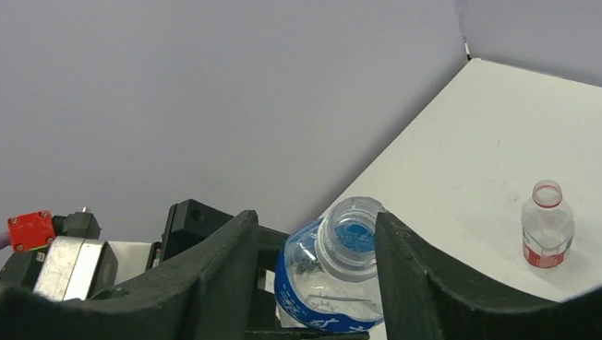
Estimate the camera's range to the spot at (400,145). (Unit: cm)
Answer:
83.9 cm, roughly.
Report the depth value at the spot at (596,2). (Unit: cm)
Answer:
60.7 cm or so.
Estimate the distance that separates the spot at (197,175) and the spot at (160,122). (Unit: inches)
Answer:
It comes to 4.2 in.
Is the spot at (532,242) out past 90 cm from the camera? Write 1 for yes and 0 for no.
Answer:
0
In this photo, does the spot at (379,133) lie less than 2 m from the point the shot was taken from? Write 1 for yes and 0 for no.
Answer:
1
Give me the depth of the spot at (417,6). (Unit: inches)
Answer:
The camera is 30.3 in from the spot at (417,6).
